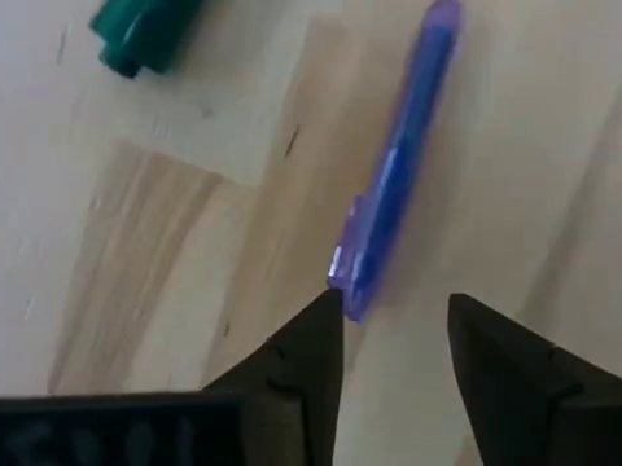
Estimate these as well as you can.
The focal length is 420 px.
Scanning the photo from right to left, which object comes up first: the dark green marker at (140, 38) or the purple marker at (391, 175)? the purple marker
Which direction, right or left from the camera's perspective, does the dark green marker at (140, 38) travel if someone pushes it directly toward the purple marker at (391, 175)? right
